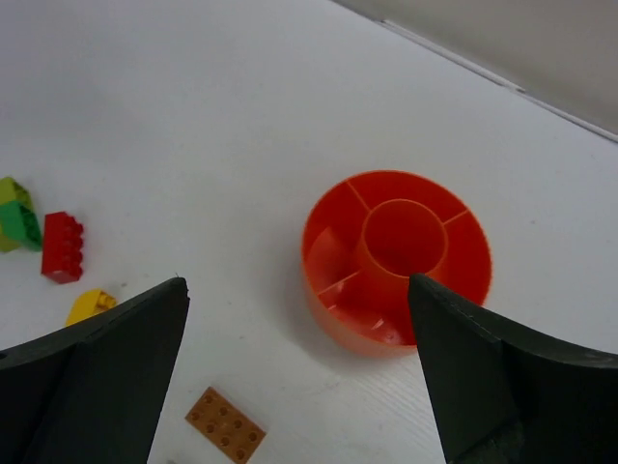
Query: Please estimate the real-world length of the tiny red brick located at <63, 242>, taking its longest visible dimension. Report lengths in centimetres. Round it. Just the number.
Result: 7
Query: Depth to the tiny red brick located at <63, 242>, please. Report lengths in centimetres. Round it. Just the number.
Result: 36
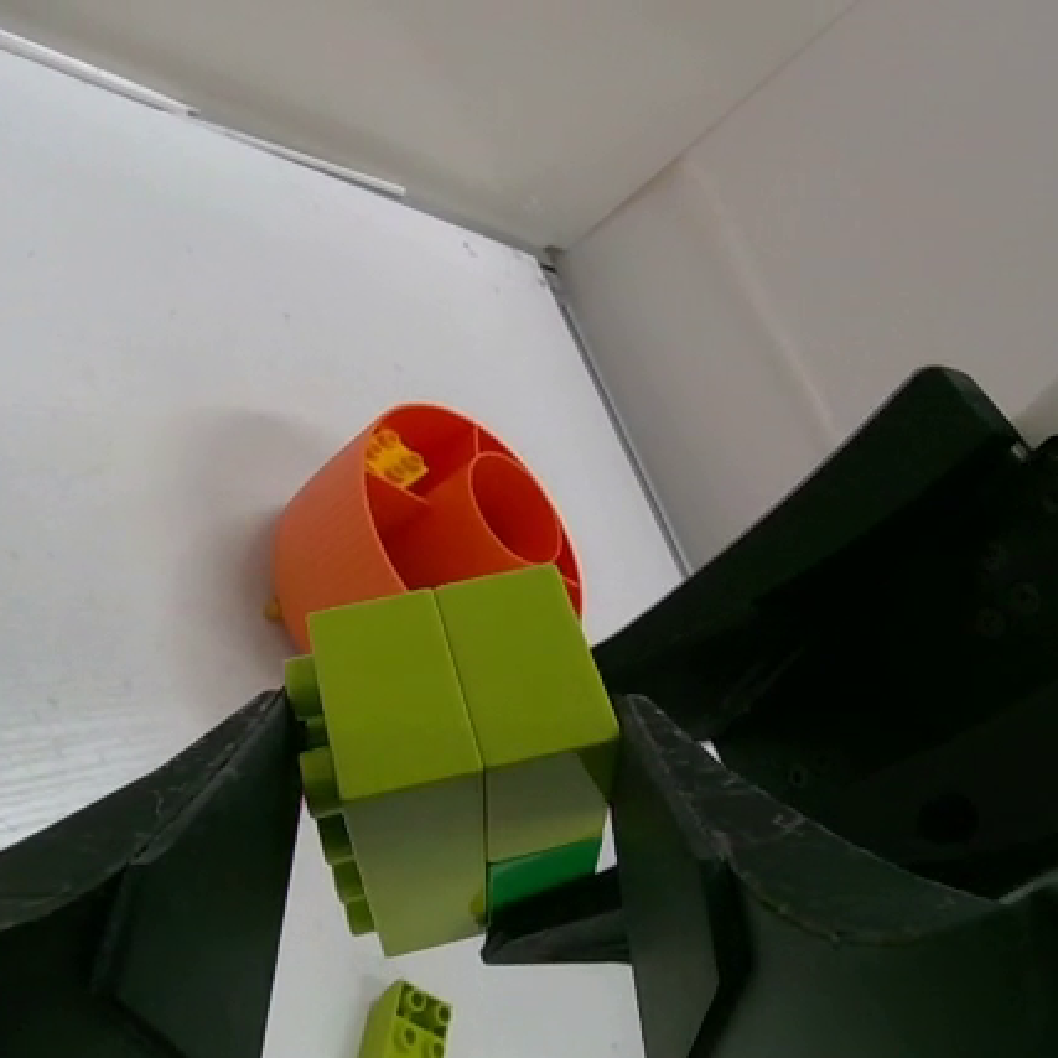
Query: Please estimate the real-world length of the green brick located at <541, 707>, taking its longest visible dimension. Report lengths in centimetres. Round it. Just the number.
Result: 4
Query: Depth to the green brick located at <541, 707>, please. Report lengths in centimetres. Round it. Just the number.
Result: 13
